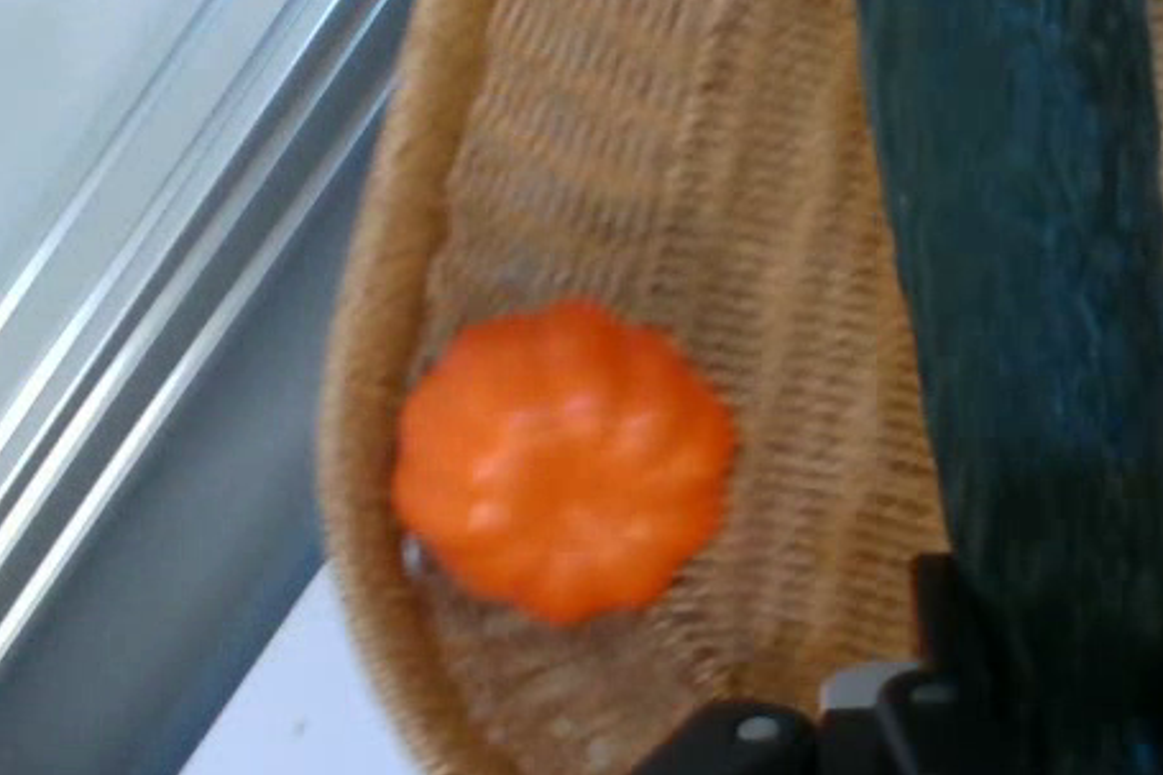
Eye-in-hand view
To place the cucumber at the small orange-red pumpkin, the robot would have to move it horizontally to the left in the image.
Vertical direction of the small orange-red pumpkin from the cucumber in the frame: down
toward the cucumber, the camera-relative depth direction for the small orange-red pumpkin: closer
